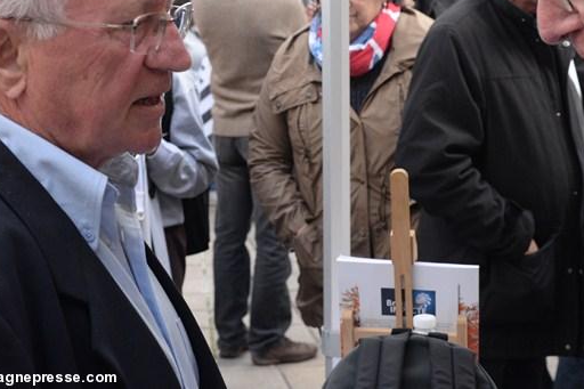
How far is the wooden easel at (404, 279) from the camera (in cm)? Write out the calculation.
Edge pixels: (393, 170), (475, 352)
Actual size ~ 40.2 cm
Size in pixels = sqrt((475 - 393)**2 + (352 - 170)**2) = 200 px
Focal length ~ 1170 px
Distance = focal length * actual size / size in pixels = 1170 * 40.2 / 200 = 235.2 cm
